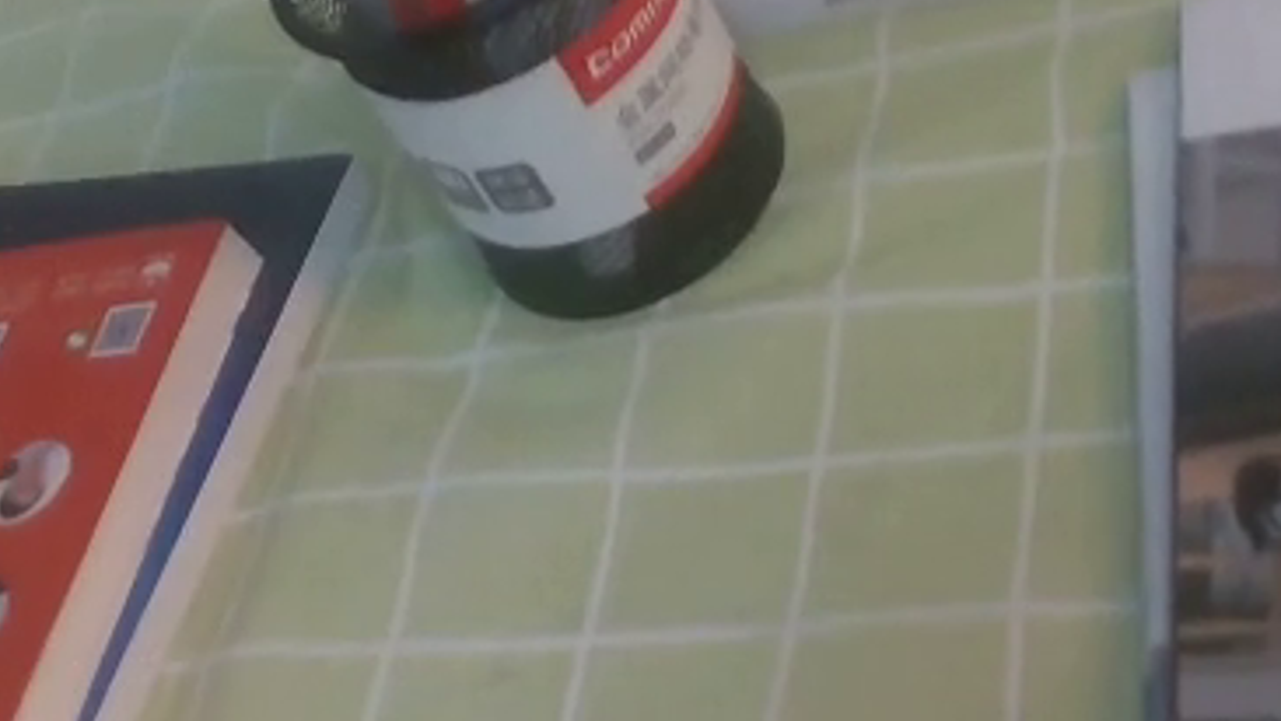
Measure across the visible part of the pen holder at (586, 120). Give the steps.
Actual size: about 7.7 cm
Edge pixels: (411, 158), (711, 6)
Size in the image = sqrt((711 - 411)^2 + (158 - 6)^2) = 336 px
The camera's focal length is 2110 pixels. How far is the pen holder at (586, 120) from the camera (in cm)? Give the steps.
Depth = focal length * actual size / size in the image = 2110 * 7.7 / 336 = 48.4 cm
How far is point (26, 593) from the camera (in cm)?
48.5
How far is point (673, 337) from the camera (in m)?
0.493
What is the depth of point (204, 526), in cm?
50.8
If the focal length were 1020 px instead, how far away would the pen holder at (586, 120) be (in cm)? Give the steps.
Depth = focal length * actual size / size in the image = 1020 * 7.7 / 336 = 23.4 cm
